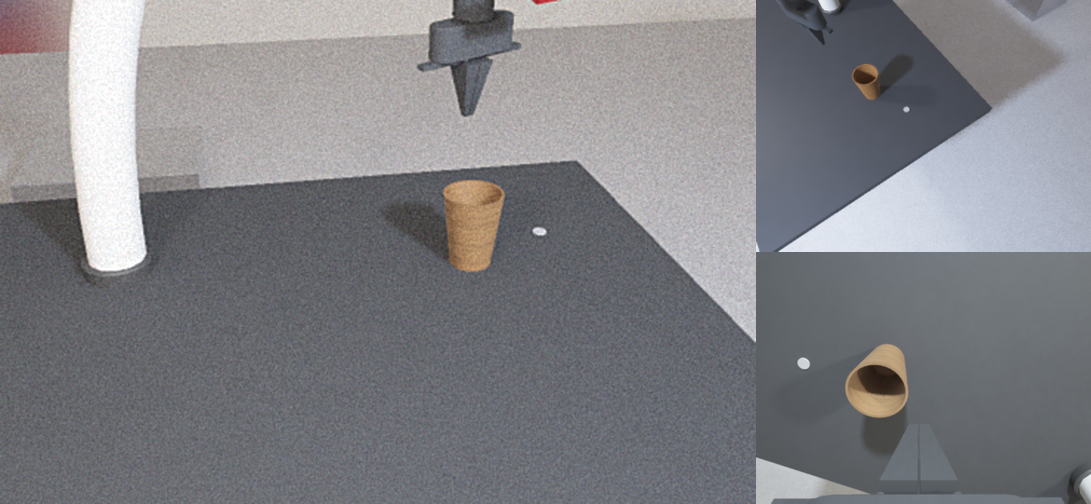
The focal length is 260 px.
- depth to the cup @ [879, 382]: 391 mm
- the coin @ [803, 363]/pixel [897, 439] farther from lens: Pixel [897, 439]
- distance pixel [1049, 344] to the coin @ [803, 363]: 383 mm
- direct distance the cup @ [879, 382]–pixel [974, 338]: 159 mm
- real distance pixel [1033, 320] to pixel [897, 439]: 303 mm
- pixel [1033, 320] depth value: 377 mm
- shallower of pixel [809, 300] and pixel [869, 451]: Pixel [809, 300]
